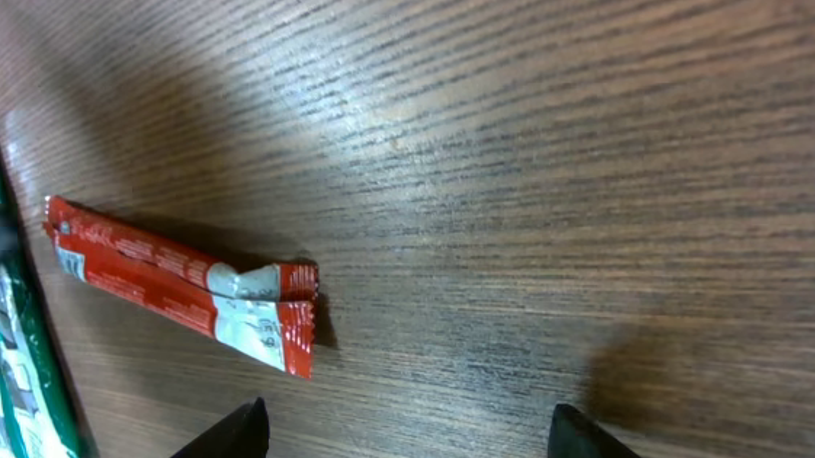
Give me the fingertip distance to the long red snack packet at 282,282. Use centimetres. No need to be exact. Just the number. 6
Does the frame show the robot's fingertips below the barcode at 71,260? yes
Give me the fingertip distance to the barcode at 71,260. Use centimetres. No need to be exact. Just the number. 17
